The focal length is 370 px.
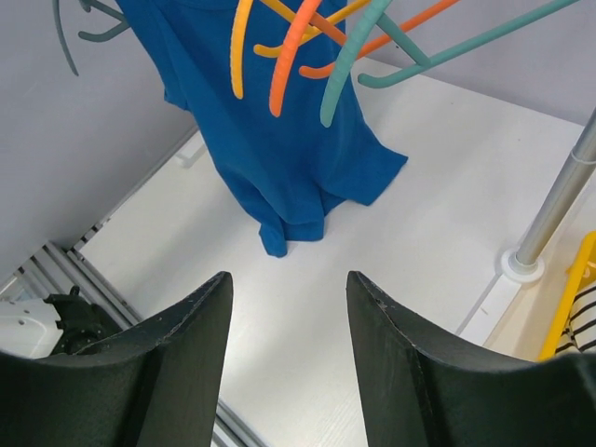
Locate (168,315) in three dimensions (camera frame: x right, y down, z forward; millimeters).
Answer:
(-34, 23, 95)

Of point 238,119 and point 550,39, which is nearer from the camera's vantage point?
point 238,119

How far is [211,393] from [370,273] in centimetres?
48.4

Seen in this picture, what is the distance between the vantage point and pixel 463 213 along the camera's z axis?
587 mm

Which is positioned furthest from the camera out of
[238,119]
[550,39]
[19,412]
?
[550,39]

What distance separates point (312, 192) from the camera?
1.968 feet

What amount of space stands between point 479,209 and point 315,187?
267mm

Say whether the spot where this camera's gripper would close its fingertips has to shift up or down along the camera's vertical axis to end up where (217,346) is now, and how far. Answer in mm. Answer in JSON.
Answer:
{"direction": "down", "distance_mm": 18}

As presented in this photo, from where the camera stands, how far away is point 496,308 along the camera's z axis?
492 mm

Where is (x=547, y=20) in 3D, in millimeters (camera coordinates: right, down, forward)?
(369, -305, 534)

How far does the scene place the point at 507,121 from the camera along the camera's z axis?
2.137 ft

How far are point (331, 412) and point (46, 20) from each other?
0.73 meters

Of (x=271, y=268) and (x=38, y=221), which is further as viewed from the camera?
(x=38, y=221)

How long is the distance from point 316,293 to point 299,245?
0.09 m

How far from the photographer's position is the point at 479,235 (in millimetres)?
564

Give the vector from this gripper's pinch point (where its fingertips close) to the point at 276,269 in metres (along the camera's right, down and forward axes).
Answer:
(-0.033, 0.052, 0.462)

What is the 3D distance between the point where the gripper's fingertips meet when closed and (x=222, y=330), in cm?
3.7

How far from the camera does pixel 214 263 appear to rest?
643mm

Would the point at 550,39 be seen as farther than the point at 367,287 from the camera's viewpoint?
Yes

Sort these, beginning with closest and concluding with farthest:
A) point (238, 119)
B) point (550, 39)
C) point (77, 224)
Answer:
point (238, 119), point (550, 39), point (77, 224)

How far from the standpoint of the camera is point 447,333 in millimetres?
85

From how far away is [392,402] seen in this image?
0.08 meters

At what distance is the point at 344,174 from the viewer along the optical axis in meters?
0.63

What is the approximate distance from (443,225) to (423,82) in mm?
331

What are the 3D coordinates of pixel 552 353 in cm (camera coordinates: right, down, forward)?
(29.5, 14.7, 41.8)

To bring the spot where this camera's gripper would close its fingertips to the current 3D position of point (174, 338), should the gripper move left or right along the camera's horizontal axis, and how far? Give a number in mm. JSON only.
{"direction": "left", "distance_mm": 23}

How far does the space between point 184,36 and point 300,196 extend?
0.940 ft
